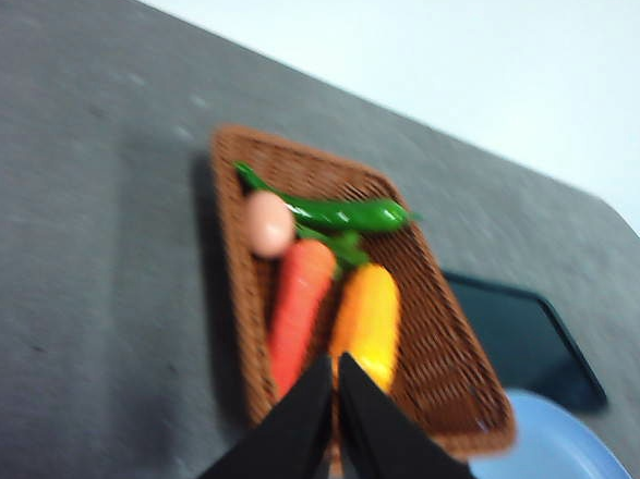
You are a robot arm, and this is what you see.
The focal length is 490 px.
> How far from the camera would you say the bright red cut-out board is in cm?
I can't spot any bright red cut-out board.
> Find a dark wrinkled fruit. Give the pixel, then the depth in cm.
I can't find the dark wrinkled fruit in this picture.
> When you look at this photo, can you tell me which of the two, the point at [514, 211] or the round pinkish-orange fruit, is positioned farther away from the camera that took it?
The point at [514, 211] is deeper.
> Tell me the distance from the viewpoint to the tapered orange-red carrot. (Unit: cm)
34.7 cm from the camera.
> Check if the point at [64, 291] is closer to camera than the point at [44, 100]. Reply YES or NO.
YES
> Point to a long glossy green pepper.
[338, 211]
